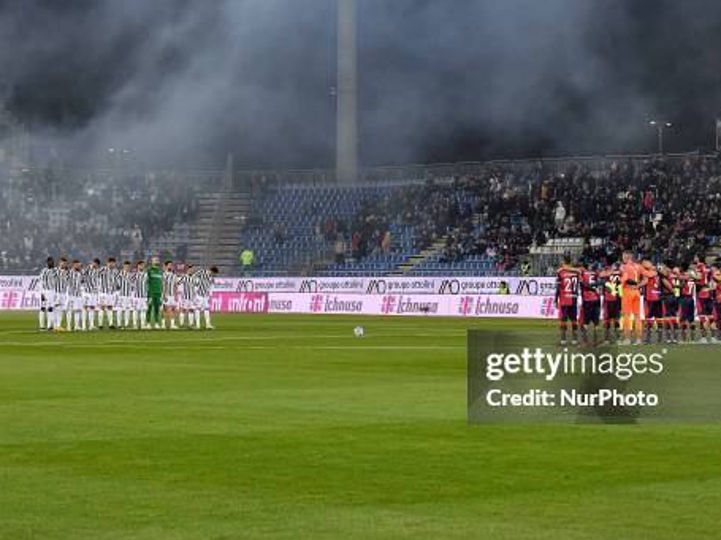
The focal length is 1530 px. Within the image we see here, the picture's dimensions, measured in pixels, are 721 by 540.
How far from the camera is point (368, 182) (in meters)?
78.0

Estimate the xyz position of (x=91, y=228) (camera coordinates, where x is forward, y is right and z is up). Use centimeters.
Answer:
(7950, -1395, 213)

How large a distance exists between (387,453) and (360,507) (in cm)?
312

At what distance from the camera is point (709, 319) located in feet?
120

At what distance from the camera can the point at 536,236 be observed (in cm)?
6603

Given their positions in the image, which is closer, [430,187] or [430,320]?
[430,320]

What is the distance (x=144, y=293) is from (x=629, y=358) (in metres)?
35.0

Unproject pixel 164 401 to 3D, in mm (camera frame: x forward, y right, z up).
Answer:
(19331, -2475, -1657)

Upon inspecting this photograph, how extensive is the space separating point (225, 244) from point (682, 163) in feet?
78.2

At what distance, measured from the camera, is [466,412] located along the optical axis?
17502 millimetres

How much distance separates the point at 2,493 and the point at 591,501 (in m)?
4.29

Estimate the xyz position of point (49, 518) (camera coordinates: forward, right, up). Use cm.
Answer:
(1013, -205, -164)

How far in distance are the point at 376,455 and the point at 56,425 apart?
13.9 feet

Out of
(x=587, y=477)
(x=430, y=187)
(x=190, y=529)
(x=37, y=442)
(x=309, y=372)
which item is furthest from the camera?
(x=430, y=187)

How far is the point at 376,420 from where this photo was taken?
1681cm

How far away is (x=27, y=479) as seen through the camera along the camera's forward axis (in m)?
12.1

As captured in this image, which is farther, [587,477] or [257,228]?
[257,228]

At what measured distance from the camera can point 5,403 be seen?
19138mm

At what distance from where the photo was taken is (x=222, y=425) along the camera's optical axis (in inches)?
642

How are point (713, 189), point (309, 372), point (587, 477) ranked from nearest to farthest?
point (587, 477)
point (309, 372)
point (713, 189)

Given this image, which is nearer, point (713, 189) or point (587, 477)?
point (587, 477)

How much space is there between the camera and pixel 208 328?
45.4 metres

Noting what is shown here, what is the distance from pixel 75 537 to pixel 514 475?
13.4 ft
